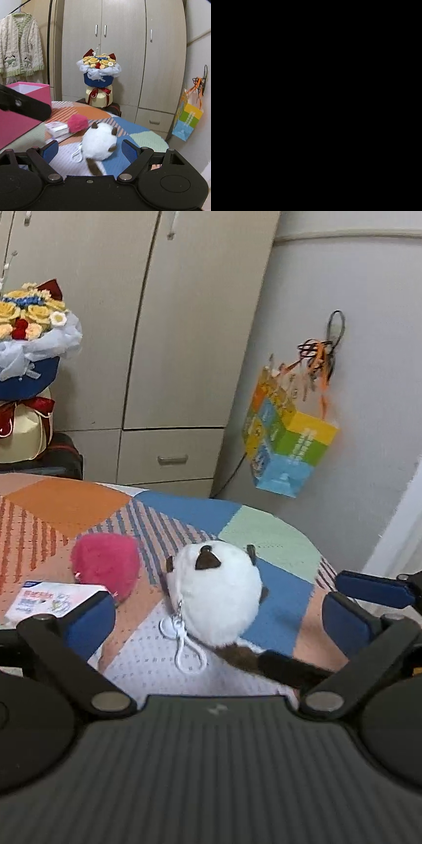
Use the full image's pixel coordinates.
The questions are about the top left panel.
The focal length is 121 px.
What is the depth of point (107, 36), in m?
0.80
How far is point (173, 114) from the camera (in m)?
0.87
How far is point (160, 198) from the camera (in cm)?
3.6
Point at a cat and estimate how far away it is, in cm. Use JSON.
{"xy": [99, 143], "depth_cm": 23.2}
